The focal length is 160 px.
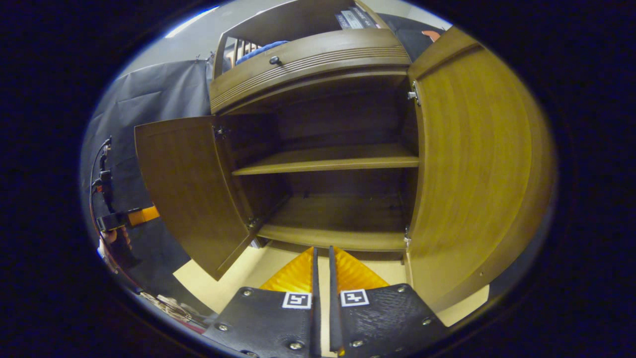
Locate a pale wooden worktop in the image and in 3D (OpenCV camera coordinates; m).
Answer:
[233,278], at (-0.307, 0.395, 0.420)

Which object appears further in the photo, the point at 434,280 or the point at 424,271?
the point at 424,271

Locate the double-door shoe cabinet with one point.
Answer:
(343, 89)

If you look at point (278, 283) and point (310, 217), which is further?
point (310, 217)

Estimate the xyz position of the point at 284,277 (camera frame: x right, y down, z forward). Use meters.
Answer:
(-0.023, 0.073, 0.088)

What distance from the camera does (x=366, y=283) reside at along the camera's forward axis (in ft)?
0.25

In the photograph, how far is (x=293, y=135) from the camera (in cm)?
58.3

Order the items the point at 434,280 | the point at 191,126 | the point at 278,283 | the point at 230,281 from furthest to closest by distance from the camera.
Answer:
the point at 230,281
the point at 191,126
the point at 434,280
the point at 278,283

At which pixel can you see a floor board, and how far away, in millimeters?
(338, 219), 514 millimeters

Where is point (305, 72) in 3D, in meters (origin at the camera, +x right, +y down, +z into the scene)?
(-0.023, -0.235, 0.233)

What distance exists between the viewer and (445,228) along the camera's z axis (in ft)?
0.52

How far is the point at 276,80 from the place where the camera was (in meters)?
0.25

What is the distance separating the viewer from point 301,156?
0.46 m

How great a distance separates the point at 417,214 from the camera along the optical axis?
28.0cm

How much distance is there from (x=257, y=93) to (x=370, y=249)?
504 millimetres

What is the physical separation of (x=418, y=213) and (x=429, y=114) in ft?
0.71

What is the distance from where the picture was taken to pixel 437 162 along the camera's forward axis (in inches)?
7.32

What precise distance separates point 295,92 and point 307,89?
0.03 m

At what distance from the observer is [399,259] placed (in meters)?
0.38

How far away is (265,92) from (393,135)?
41.4cm
